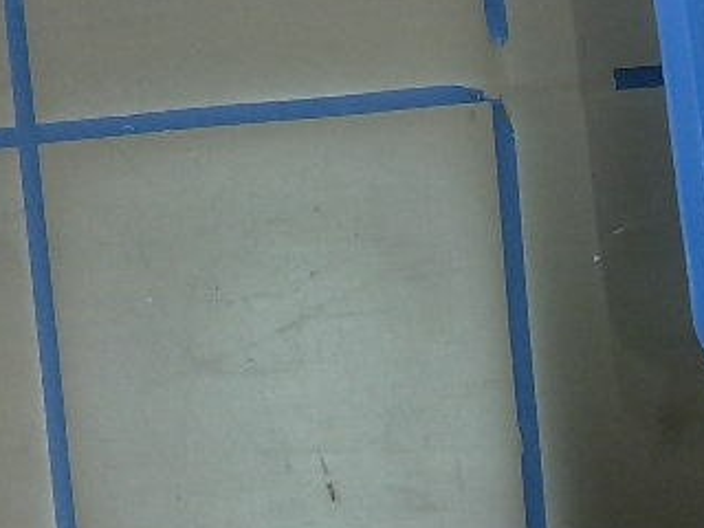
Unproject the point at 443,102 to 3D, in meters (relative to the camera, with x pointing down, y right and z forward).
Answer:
(-0.081, 0.045, 0.503)

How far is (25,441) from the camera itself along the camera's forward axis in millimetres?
556

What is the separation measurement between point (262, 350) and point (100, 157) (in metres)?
0.13

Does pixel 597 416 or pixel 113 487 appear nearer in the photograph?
pixel 597 416

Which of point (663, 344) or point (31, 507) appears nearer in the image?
point (663, 344)

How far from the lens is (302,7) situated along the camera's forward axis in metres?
0.51

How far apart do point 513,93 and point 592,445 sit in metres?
0.18

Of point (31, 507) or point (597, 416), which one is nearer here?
point (597, 416)

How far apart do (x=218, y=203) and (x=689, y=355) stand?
0.25 meters

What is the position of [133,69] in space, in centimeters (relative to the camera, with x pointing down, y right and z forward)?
(-9.9, -11.1, 52.6)

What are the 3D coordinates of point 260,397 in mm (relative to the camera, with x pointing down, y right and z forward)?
(68, -46, 534)

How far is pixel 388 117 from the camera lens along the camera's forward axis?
1.668ft

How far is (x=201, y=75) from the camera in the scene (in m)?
0.52

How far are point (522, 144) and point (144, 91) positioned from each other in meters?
0.19

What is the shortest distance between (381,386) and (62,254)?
17.7 cm

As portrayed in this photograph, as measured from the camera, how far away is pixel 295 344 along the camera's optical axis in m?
0.53

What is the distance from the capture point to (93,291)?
0.54 meters

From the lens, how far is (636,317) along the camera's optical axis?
0.50 meters

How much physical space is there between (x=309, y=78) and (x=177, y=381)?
17.0 centimetres

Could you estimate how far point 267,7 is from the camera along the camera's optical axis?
0.51 meters

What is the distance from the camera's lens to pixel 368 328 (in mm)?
522
